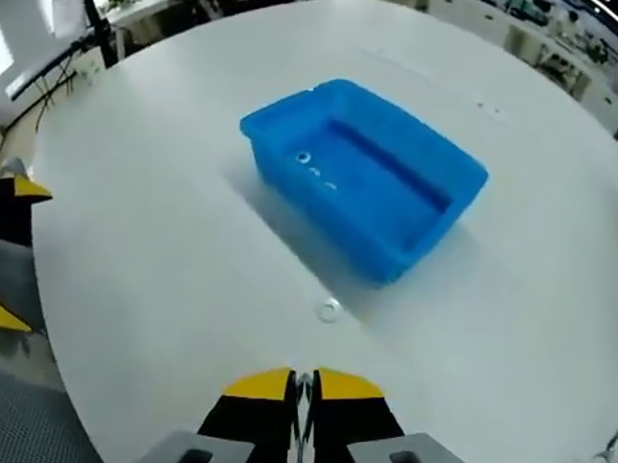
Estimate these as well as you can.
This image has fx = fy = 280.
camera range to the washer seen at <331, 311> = 18 cm
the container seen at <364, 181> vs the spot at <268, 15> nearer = the container seen at <364, 181>
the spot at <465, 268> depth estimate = 19 cm
